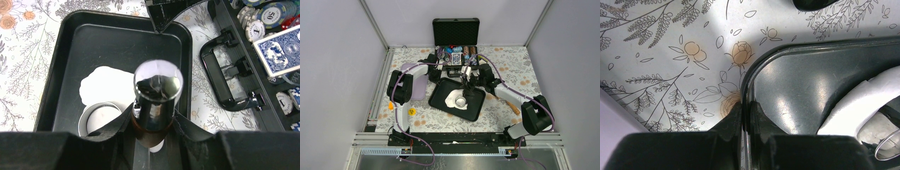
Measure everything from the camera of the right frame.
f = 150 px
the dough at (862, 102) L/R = right
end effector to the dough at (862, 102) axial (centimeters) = 1.9
